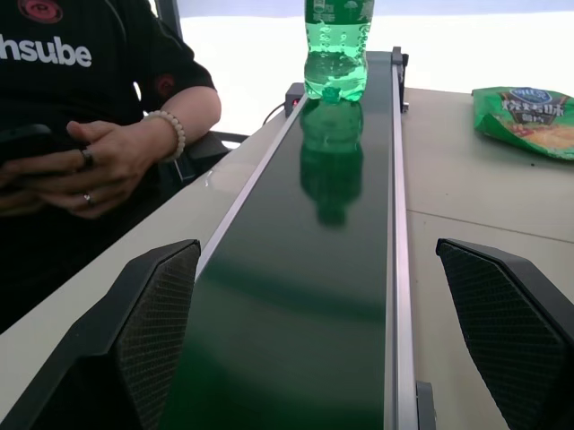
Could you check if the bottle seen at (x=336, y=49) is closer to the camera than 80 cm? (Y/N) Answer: Y
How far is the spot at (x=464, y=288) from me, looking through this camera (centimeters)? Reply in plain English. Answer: The spot at (x=464, y=288) lies at roughly 8.9 cm from the camera.
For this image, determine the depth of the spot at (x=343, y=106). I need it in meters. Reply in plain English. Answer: Seen from the camera, the spot at (x=343, y=106) lies at a depth of 0.355 m.
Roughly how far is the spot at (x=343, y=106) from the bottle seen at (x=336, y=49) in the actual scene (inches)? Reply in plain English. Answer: distance from the spot at (x=343, y=106) to the bottle seen at (x=336, y=49) is roughly 2.1 in
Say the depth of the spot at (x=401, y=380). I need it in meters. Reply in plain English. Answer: Seen from the camera, the spot at (x=401, y=380) lies at a depth of 0.116 m.
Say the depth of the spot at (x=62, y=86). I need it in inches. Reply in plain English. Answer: Measured from the camera, the spot at (x=62, y=86) is 20.9 in away.
